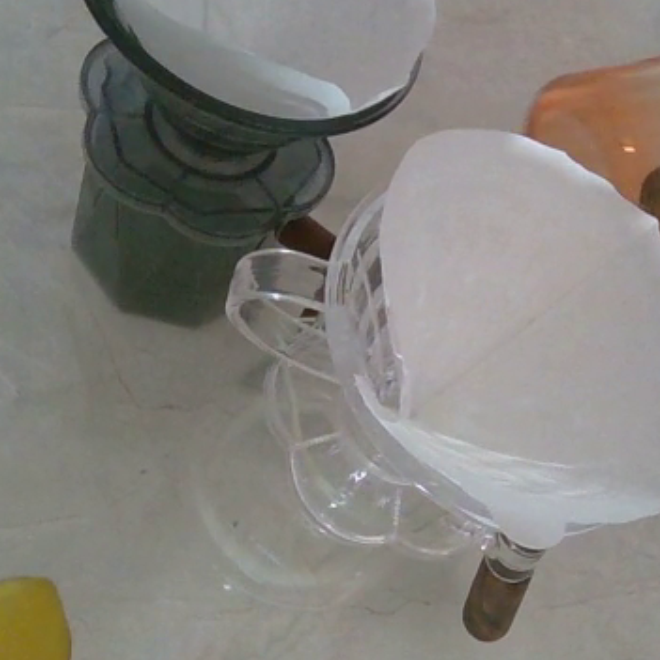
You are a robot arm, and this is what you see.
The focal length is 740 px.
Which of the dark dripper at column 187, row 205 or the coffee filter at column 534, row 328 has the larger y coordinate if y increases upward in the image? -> the dark dripper
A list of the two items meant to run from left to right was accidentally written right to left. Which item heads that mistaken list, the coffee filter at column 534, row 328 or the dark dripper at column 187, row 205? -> the coffee filter
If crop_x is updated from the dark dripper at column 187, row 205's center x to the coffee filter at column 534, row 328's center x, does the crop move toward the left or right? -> right
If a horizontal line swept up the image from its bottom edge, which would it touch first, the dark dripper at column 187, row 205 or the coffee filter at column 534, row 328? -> the coffee filter
